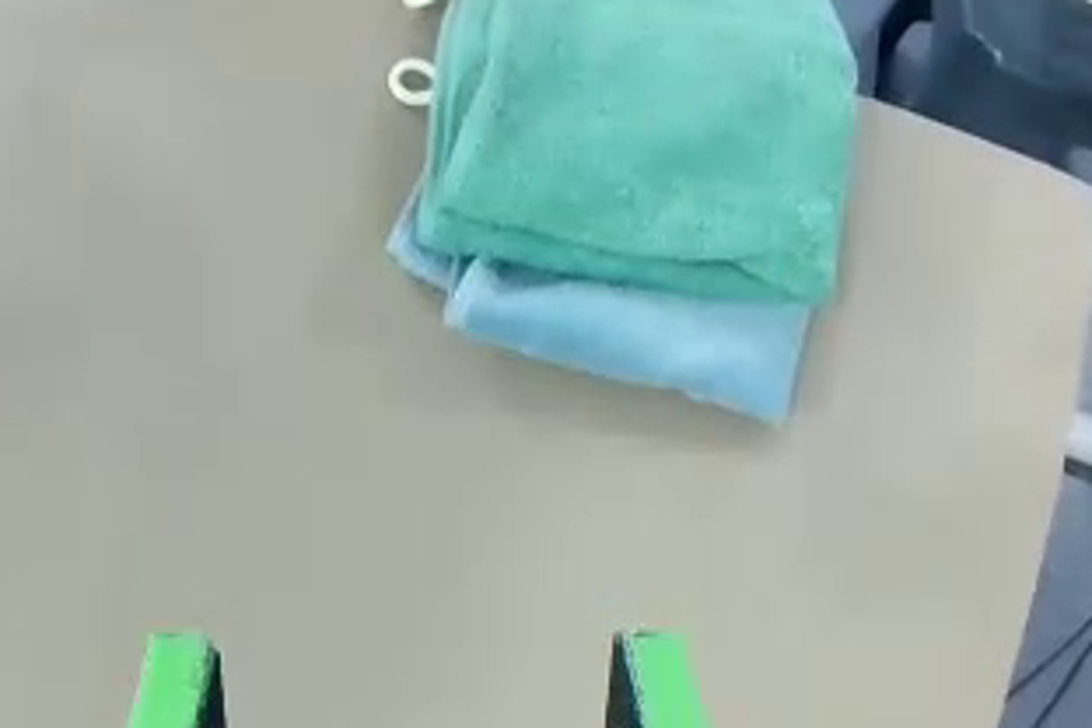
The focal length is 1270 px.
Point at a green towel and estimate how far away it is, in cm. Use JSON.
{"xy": [638, 113], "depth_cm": 52.3}
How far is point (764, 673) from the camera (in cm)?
49.5
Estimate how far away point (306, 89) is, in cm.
60.0
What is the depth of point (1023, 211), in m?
0.548
